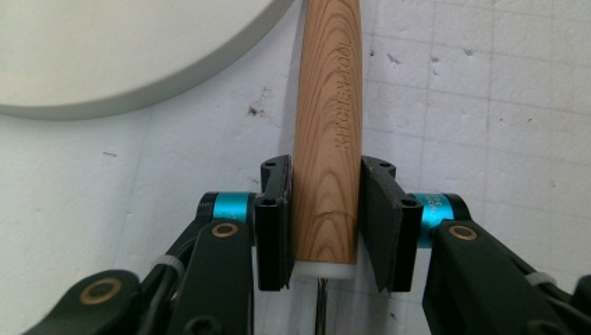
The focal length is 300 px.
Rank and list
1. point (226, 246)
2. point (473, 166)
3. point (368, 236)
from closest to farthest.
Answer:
point (226, 246)
point (368, 236)
point (473, 166)

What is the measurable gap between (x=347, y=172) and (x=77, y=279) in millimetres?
104

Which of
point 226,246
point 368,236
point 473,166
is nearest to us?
point 226,246

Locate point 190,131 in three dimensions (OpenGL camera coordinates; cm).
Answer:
(-4.1, 1.4, -11.6)

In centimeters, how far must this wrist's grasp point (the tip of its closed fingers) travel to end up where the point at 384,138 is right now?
3.0

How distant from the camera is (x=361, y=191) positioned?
87mm

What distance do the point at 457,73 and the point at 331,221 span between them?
0.278 ft

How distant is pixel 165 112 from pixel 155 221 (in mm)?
42

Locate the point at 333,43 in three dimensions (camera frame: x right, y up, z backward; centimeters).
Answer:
(1.1, 3.6, -8.9)

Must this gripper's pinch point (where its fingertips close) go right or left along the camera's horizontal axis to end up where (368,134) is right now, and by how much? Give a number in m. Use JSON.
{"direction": "right", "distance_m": 0.018}

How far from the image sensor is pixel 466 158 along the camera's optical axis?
0.369 feet

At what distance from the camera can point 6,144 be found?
0.12 meters

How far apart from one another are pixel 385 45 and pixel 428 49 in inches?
0.68

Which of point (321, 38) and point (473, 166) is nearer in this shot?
point (321, 38)

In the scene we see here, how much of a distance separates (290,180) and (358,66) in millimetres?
40

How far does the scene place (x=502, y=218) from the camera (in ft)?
0.36

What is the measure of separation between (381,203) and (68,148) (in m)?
0.12

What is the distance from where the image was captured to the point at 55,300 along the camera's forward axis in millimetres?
107

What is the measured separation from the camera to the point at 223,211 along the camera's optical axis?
0.07 meters

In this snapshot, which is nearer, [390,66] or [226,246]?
[226,246]

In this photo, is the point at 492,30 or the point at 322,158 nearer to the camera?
the point at 322,158

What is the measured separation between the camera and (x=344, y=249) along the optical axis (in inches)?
3.05

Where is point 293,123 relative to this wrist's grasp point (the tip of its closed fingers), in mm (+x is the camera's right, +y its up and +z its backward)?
(-10, 24, -2)

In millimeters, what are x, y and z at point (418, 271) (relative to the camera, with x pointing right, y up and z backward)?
(39, -33, -95)

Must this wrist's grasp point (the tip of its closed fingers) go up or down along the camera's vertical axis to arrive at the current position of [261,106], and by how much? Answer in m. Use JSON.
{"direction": "up", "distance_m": 0.031}

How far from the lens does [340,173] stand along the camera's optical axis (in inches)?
3.16

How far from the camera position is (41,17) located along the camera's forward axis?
0.11 meters
